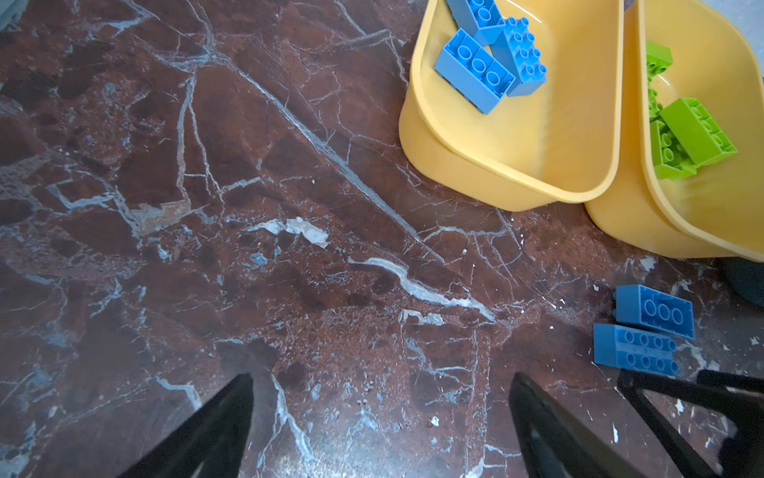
(1) Would it be a mistake to describe the blue studded plastic brick seen at (632, 349) as being to the left of the blue lego seen at (476, 73) in this photo?
Solution: yes
(2) Measured horizontally, which is nearer the right border of the photo: the blue studded plastic brick seen at (632, 349) or the blue lego seen at (476, 73)?
Solution: the blue studded plastic brick
